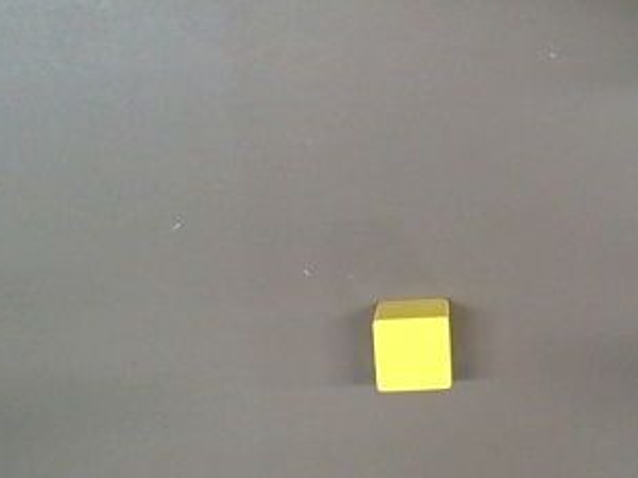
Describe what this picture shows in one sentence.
A single yellow block sits on a plain grey surface marked with a few tiny pale specks.

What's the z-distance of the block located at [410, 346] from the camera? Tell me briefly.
Depth: 0.510 m.

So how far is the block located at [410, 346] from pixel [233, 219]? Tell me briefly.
approx 0.154 m

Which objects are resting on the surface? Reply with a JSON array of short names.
["yellow block"]

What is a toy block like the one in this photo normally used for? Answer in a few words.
Stacking and building

